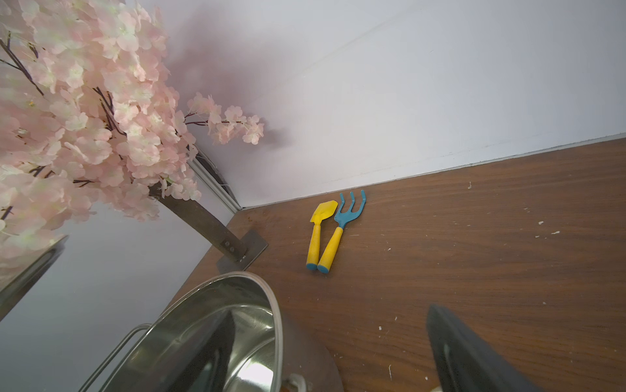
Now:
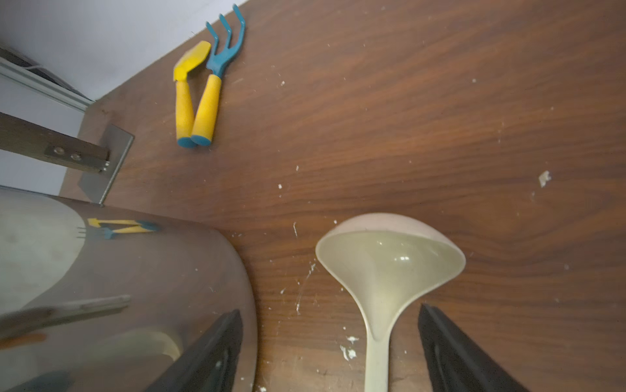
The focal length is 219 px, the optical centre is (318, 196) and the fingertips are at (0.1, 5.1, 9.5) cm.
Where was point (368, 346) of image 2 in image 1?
out of view
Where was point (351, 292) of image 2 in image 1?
out of view
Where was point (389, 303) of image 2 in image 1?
out of view
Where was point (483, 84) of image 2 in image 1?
[552, 308]
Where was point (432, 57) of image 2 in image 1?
[508, 273]
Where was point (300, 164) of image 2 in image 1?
[398, 316]
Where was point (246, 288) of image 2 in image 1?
out of view
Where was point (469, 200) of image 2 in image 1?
out of view
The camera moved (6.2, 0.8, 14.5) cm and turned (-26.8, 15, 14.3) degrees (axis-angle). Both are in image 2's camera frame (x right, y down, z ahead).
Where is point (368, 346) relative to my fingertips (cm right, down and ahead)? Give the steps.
Same point in image 1: out of view, so can't triangulate
Estimated depth ≈ 16.3 cm
Right of the camera ≈ 3.7 cm
Down from the camera ≈ 10.3 cm
Offset = (right, down, depth) − fingertips = (3.7, 10.3, 16.3) − (0.1, 5.1, 9.5) = (3.6, 5.2, 6.8) cm
Is that point where the fingertips would close? no
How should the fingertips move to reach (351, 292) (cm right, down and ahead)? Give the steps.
Same point in image 1: out of view, so can't triangulate
Estimated depth ≈ 16.8 cm
Right of the camera ≈ 2.5 cm
Down from the camera ≈ 6.8 cm
Offset = (right, down, depth) − fingertips = (2.5, 6.8, 16.8) − (0.1, 5.1, 9.5) = (2.4, 1.7, 7.3) cm
Is that point where the fingertips would close? no
